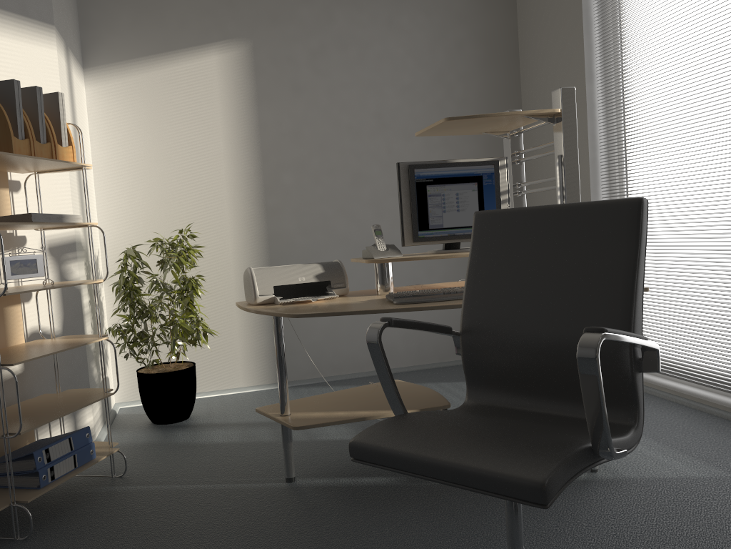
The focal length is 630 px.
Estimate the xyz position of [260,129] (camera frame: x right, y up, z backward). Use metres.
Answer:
(-0.70, 0.97, -4.22)

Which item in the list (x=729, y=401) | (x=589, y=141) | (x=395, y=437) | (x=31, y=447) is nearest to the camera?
(x=395, y=437)

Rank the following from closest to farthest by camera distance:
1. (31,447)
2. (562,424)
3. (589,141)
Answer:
(562,424) → (31,447) → (589,141)

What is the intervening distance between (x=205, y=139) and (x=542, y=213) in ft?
9.64

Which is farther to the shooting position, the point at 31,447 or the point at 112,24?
the point at 112,24

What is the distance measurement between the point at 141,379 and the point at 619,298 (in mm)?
2811

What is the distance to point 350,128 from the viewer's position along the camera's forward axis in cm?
438

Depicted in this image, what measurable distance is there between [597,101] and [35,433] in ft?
11.9

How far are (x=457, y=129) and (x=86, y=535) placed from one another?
2254 mm

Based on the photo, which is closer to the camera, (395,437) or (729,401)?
(395,437)

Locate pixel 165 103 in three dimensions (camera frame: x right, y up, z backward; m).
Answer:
(-1.28, 1.10, -4.06)

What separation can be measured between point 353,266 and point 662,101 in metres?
2.16

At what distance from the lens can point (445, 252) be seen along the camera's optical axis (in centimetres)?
285

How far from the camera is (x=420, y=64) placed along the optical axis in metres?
4.48

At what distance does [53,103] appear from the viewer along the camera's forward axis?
104 inches

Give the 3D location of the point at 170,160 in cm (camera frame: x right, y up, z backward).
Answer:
(-126, 73, -408)

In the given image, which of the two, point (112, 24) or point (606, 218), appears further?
point (112, 24)

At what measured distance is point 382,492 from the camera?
245 centimetres

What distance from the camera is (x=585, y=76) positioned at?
3.92 meters

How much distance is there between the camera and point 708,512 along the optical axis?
6.92 ft

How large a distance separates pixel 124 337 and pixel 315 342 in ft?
4.35

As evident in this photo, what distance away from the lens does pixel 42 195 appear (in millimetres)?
3010

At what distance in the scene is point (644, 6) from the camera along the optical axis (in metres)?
3.50
